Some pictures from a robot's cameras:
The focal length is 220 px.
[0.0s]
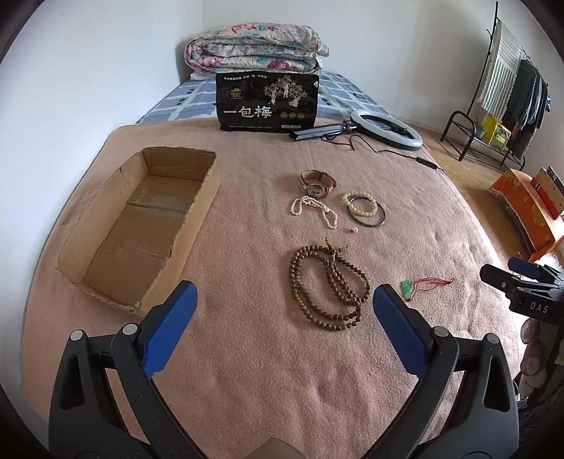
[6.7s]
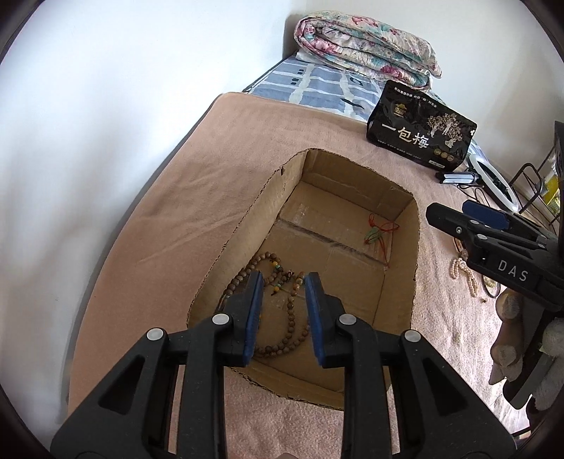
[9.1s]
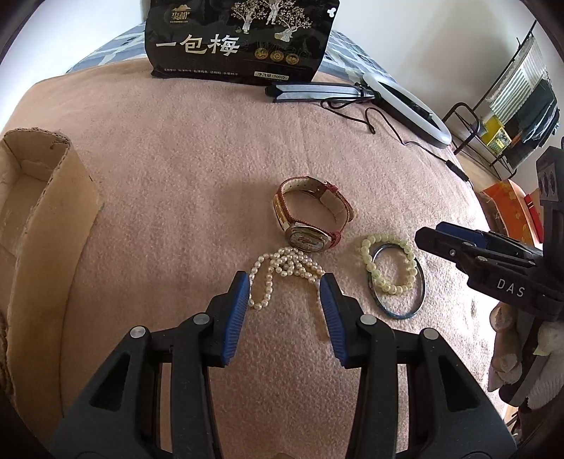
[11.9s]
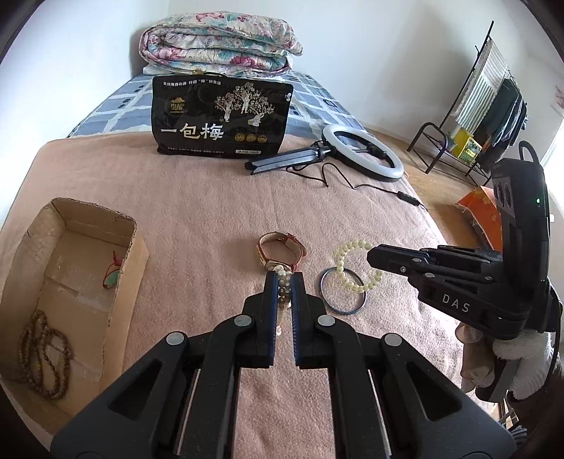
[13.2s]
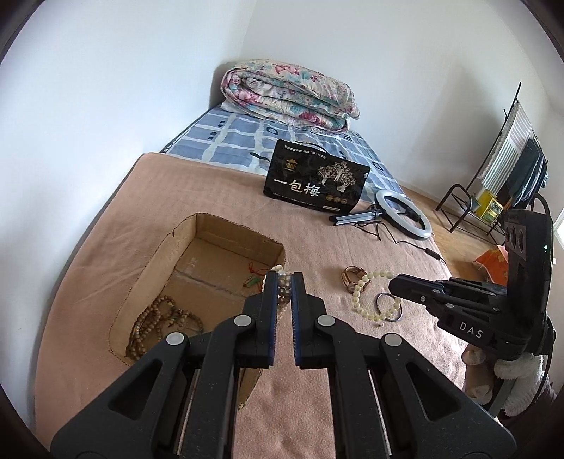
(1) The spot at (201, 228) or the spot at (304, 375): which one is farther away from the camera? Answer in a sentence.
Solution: The more distant is the spot at (201, 228).
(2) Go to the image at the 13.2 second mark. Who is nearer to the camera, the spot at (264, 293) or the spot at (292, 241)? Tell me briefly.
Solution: Closer: the spot at (264, 293)
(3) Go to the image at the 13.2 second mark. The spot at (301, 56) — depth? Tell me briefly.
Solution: Somewhere near 119 cm.
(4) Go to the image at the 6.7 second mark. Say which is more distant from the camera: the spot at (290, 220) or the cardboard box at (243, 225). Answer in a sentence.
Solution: The spot at (290, 220) is deeper.
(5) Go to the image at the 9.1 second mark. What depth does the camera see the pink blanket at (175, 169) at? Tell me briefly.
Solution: Roughly 16 cm.
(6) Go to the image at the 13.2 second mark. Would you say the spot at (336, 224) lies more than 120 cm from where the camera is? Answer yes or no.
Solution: no
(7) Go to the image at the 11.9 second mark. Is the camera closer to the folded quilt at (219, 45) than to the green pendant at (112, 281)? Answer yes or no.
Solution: no
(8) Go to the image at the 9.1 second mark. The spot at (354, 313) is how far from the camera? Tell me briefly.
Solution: Roughly 8 cm.
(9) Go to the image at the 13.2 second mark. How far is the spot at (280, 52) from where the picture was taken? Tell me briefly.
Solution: Looks like 116 cm.
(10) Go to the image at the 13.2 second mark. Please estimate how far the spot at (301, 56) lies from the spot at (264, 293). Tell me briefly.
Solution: approx 161 cm
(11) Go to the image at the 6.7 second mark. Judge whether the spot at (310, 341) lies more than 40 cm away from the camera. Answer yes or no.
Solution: no
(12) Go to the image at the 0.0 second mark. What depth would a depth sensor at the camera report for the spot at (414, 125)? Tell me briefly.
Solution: Roughly 169 cm from the viewpoint.
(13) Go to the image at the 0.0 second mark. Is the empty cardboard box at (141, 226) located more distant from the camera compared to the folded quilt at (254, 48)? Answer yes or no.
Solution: no
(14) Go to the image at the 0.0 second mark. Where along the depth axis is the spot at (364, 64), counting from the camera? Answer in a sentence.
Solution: That's 128 cm.
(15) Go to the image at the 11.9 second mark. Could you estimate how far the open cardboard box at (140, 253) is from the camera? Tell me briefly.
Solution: Depth: 19 cm.
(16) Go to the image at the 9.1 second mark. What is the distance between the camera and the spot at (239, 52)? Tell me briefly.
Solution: 21 cm, roughly.
